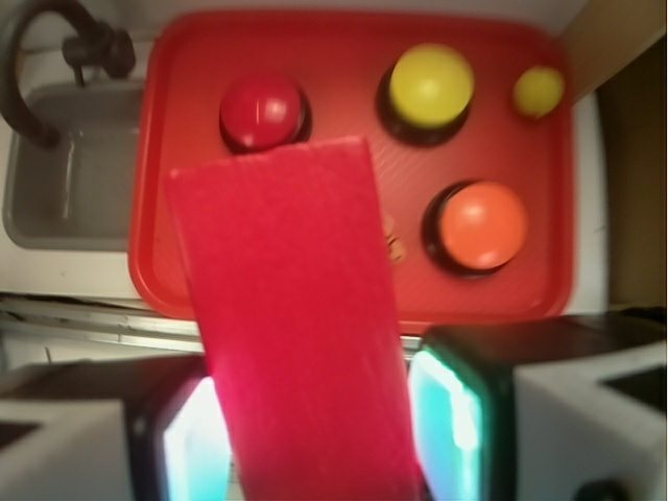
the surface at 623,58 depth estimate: 24 cm
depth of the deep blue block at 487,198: not found
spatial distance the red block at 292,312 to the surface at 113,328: 32 cm
